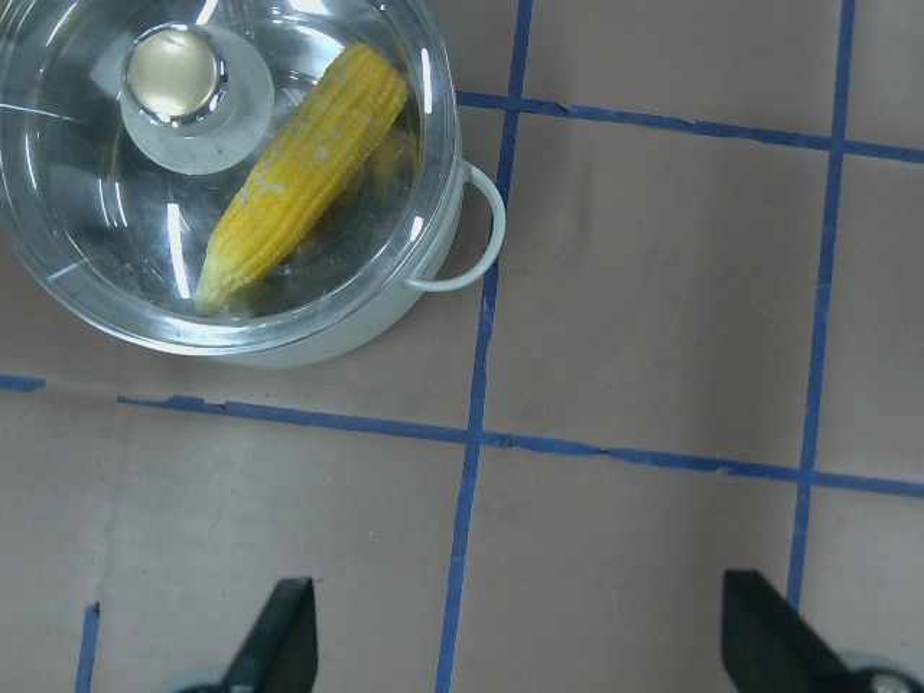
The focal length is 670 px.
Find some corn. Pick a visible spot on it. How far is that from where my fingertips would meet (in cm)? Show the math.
Where the fingertips would meet: at (514, 588), depth ~ 16.0 cm
Corn: at (341, 121), depth ~ 37.6 cm
Forward = object depth - fingertip depth = 37.6 - 16.0 = 21.6 cm
Right of the fingertips ~ -8.1 cm
Down from the fingertips ~ -18.4 cm
Distance = sqrt(forward**2 + right**2 + down**2) = sqrt(21.6**2 + (-8.1)**2 + (-18.4)**2) = 29.5 cm
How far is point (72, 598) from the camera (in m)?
0.461
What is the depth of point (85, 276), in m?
0.337
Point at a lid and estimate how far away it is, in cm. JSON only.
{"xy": [113, 202], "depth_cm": 39.7}
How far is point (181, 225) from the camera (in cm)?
40.7
